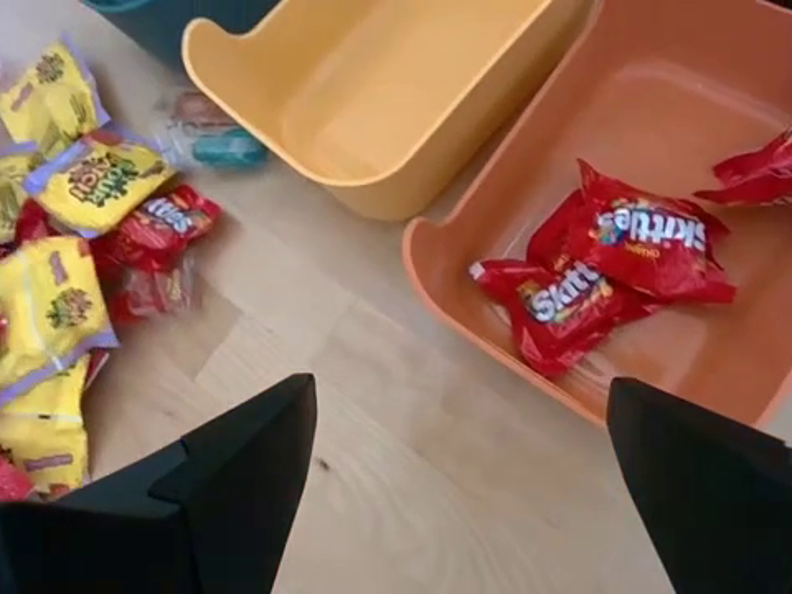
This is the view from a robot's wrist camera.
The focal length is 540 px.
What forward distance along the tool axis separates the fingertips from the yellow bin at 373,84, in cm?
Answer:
25.6 cm
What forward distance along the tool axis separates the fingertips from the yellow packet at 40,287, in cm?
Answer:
17.8 cm
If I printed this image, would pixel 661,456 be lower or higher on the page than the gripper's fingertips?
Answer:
lower
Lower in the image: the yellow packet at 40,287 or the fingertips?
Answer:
the fingertips
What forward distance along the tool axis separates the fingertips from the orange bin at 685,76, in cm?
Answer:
21.3 cm
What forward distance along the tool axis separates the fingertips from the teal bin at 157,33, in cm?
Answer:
23.5 cm
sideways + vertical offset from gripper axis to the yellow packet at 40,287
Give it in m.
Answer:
left by 0.216 m, down by 0.040 m
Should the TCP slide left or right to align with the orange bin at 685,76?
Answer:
right
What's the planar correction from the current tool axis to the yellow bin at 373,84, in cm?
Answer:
left by 3.6 cm, up by 6.4 cm
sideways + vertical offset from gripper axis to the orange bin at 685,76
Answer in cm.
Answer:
right by 13.3 cm, up by 6.8 cm
